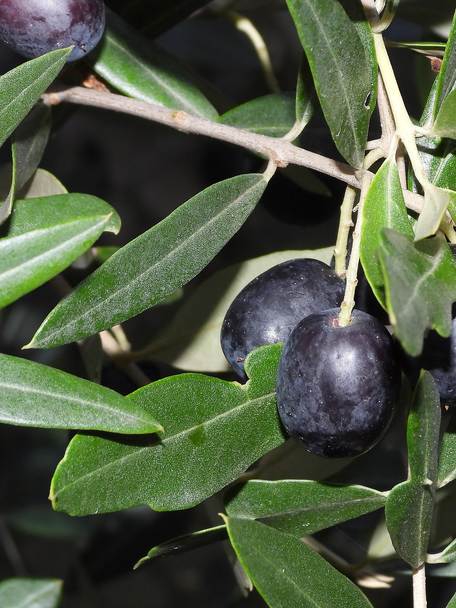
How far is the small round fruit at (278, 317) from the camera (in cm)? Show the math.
Endpoints: (222, 350), (329, 266)
Real size ≈ 2.1 cm
Size in the image = √((329 − 222)² + (350 − 266)²) = 136 px
Focal length ≈ 4280 px
Depth = focal length × real size / size in the image = 4280 × 2.1 / 136 = 66.1 cm
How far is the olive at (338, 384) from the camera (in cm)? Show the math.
Endpoints: (338, 309), (338, 458)
Real size ≈ 2.3 cm
Size in the image = 458 − 309 = 149 px
Depth = focal length × real size / size in the image = 4280 × 2.3 / 149 = 66.1 cm
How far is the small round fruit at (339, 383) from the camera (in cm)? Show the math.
Endpoints: (338, 309), (338, 458)
Real size ≈ 2.3 cm
Size in the image = 458 − 309 = 149 px
Depth = focal length × real size / size in the image = 4280 × 2.3 / 149 = 66.1 cm
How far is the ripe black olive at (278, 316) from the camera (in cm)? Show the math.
Endpoints: (222, 351), (329, 266)
Real size ≈ 2.1 cm
Size in the image = √((329 − 222)² + (351 − 266)²) = 137 px
Depth = focal length × real size / size in the image = 4280 × 2.1 / 137 = 65.6 cm
